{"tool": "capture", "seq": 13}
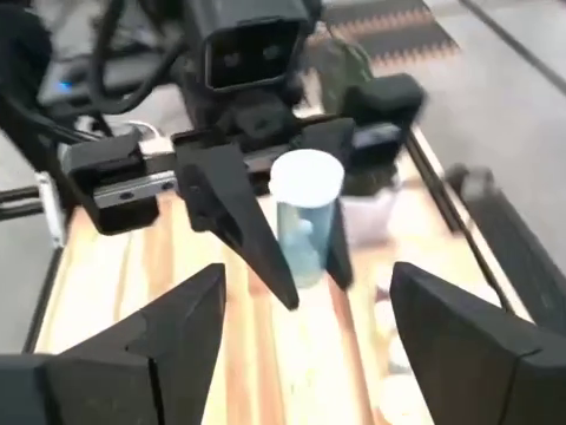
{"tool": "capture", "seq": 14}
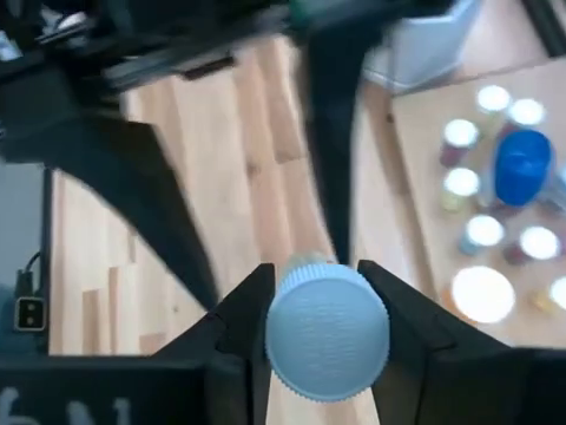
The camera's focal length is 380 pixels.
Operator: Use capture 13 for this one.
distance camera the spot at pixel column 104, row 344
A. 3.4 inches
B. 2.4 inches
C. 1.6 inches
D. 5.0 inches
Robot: B. 2.4 inches
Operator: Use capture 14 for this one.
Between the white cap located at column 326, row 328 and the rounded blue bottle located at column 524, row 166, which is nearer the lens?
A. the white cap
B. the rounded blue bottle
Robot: A. the white cap
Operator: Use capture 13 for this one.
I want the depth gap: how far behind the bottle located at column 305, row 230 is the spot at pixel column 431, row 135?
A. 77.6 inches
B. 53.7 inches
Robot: A. 77.6 inches
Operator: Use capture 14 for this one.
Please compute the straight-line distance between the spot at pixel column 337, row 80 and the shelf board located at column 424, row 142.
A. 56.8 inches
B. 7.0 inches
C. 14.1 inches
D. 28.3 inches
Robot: C. 14.1 inches
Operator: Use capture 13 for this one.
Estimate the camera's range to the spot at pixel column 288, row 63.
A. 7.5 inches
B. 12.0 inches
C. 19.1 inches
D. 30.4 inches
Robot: A. 7.5 inches
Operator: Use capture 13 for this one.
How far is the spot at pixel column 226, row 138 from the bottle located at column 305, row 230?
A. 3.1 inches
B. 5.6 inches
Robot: A. 3.1 inches
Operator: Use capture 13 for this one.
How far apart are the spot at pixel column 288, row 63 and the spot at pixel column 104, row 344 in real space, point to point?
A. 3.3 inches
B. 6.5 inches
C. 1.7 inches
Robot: B. 6.5 inches
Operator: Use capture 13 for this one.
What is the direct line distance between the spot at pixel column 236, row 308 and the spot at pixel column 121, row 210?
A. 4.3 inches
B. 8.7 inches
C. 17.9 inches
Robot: C. 17.9 inches
